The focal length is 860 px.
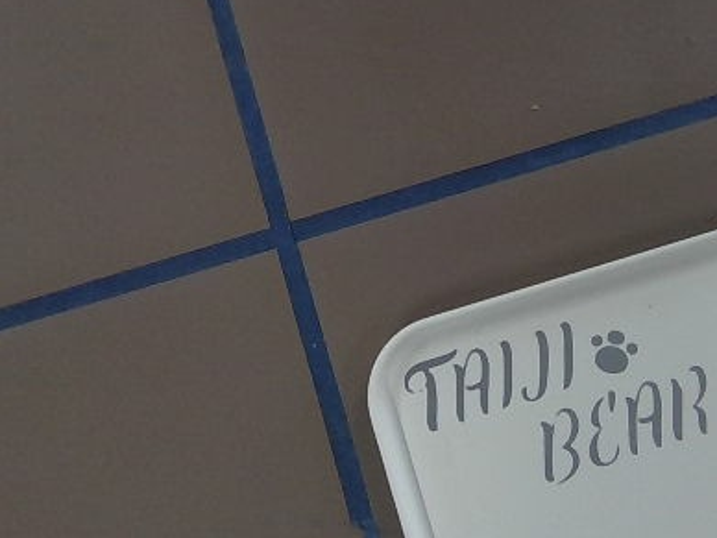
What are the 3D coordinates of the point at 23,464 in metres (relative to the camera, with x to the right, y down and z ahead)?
(-0.148, 0.087, 0.399)

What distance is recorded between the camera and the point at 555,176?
0.387m

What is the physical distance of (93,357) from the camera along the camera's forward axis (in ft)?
1.313

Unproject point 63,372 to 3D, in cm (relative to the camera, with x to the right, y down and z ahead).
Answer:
(-13.1, 4.6, 40.1)

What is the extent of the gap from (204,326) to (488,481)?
145 millimetres

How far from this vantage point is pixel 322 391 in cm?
38.9

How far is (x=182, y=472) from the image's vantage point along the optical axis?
1.286 ft

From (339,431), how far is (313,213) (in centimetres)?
9.9

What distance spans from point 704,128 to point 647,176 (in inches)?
1.39

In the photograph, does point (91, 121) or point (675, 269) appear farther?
point (91, 121)

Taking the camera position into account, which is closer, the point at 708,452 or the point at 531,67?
the point at 708,452

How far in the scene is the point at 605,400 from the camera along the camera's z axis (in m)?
0.375

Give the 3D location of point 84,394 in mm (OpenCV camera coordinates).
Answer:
(-122, 56, 399)

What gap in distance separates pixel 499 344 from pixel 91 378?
7.22 inches

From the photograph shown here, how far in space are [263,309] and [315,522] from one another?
0.317ft

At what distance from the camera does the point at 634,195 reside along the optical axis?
382mm

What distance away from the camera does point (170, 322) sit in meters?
0.398

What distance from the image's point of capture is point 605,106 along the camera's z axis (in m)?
0.387

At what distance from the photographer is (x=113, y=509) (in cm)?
39.3

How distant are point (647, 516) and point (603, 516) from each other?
19 mm

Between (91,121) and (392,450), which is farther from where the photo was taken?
(91,121)
